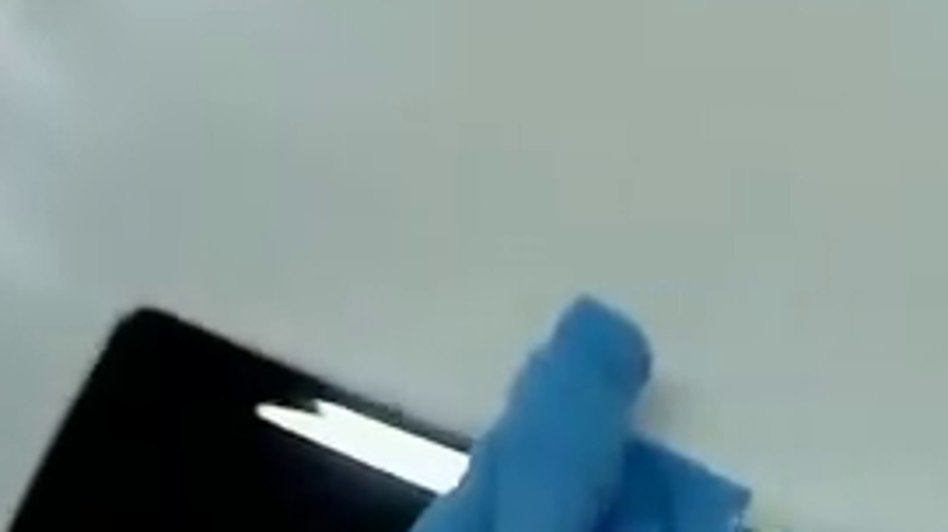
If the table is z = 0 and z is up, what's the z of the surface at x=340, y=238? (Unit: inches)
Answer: 0.0 in
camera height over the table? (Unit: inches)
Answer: 5.8 in
